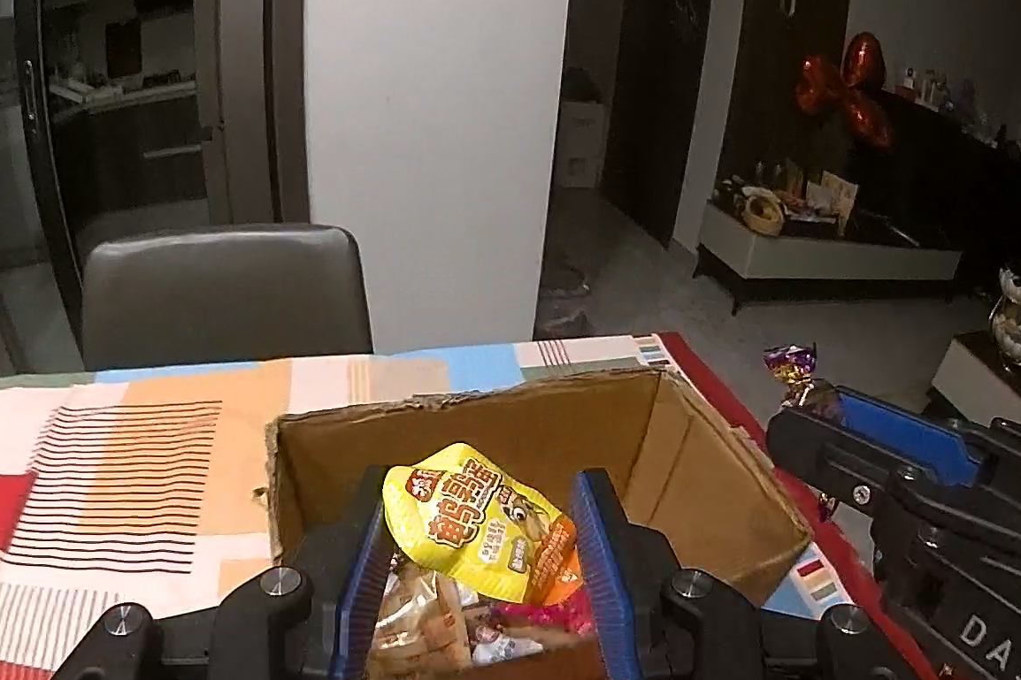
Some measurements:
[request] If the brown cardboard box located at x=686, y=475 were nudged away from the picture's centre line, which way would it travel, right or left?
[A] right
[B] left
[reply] [A] right
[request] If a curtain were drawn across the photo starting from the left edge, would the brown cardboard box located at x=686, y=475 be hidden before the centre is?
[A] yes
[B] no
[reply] [B] no
